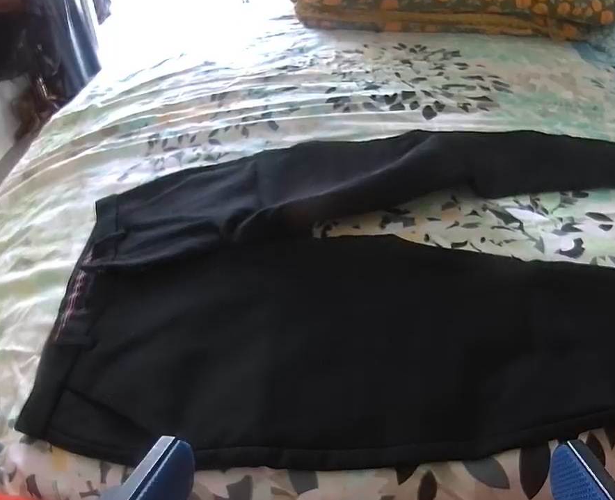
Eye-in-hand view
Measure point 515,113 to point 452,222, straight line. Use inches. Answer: 15.4
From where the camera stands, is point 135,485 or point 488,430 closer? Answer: point 135,485
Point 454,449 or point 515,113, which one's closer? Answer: point 454,449
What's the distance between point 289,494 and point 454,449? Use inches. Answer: 4.8
